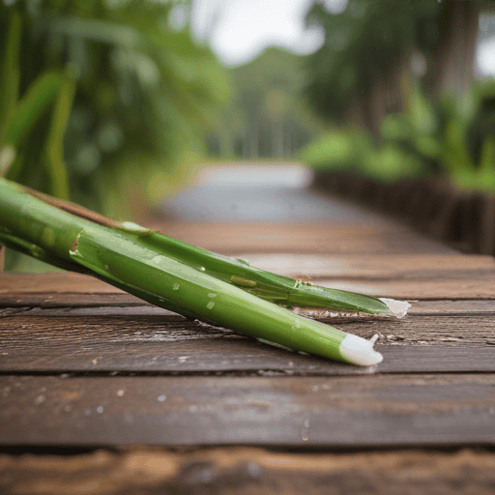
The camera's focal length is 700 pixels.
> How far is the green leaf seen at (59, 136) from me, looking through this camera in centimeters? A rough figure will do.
110 centimeters
